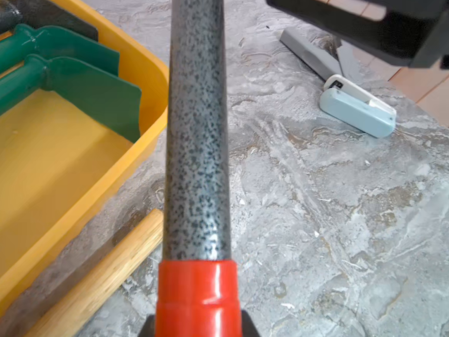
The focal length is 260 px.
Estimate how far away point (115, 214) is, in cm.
23.5
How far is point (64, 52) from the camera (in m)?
0.245
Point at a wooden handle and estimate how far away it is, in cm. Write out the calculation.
Position in the image: (90, 296)
Opposite edges: (56, 304), (81, 327)
Size in pixels = sqrt((81 - 56)^2 + (327 - 304)^2) = 34 px
Real size ≈ 2.3 cm
Depth = focal length * real size / size in pixels = 260 * 2.3 / 34 = 17.6 cm
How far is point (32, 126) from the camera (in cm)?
24.9
